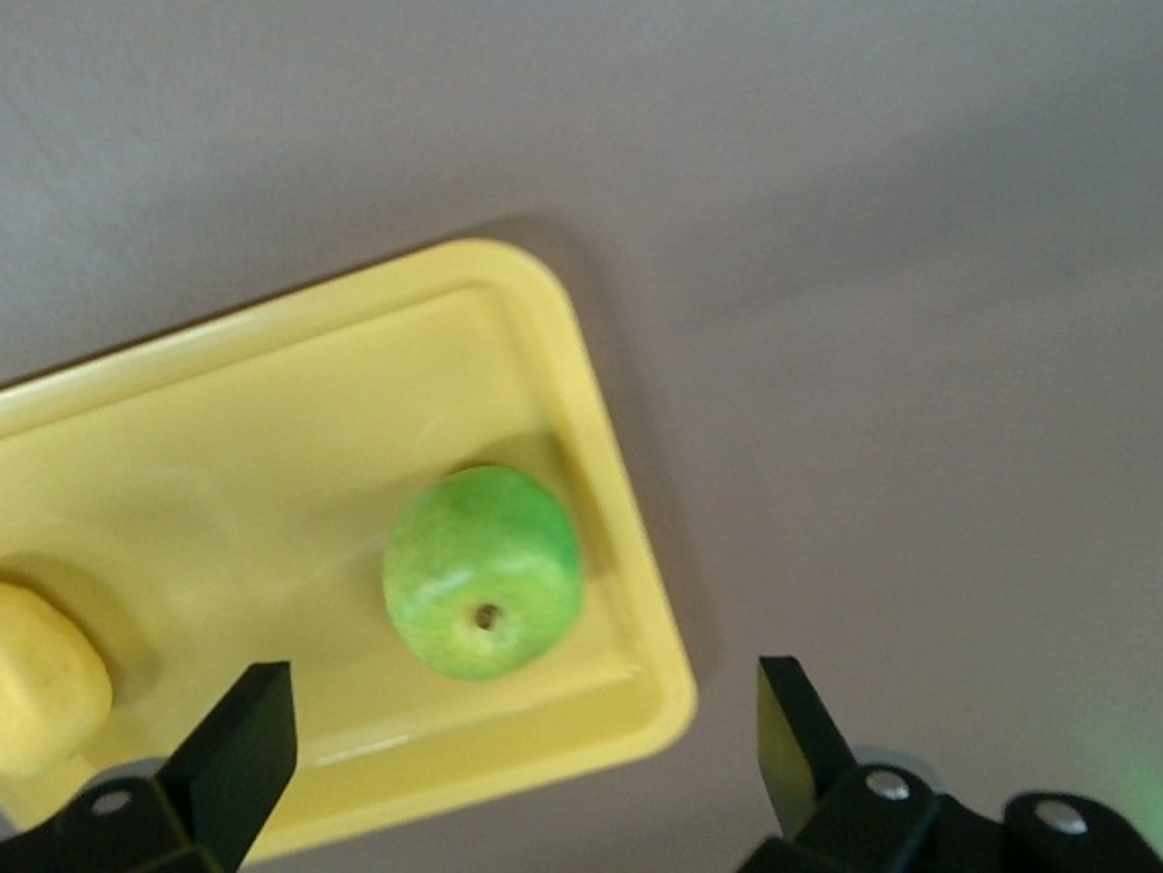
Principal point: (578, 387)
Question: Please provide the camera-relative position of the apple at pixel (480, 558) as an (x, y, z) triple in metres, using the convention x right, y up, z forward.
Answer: [-0.035, -0.062, 0.286]

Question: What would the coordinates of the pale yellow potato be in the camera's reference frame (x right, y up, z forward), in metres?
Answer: [-0.227, -0.118, 0.314]

